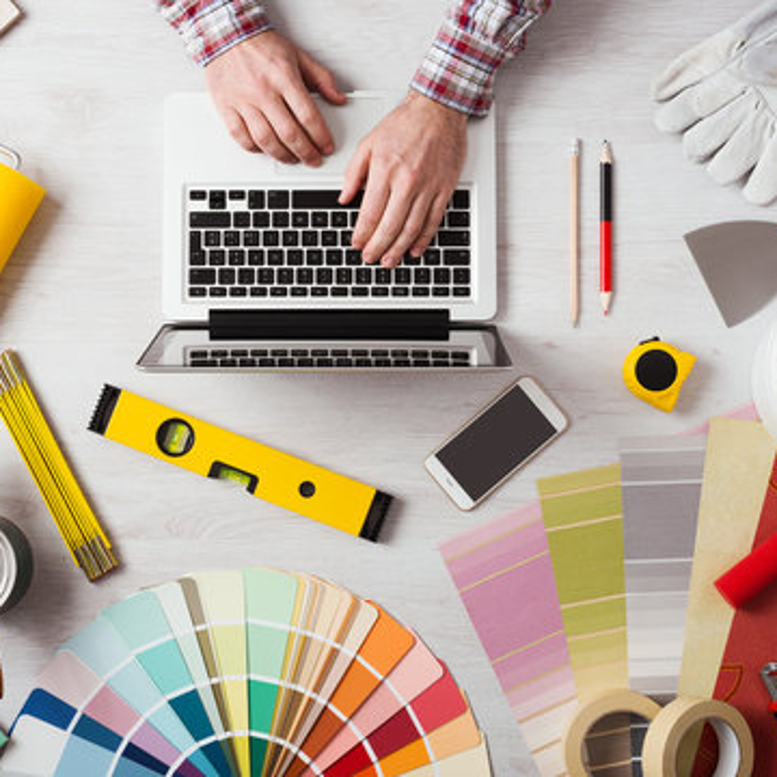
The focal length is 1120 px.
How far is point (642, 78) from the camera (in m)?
1.117
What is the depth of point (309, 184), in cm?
108.9
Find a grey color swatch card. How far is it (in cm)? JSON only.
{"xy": [659, 553], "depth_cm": 109.9}
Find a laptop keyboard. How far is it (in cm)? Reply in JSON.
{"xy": [314, 251], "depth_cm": 107.9}
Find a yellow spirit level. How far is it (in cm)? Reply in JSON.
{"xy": [240, 462], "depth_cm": 110.0}
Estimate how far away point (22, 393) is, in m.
1.109
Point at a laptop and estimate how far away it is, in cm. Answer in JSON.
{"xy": [307, 257], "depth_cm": 107.8}
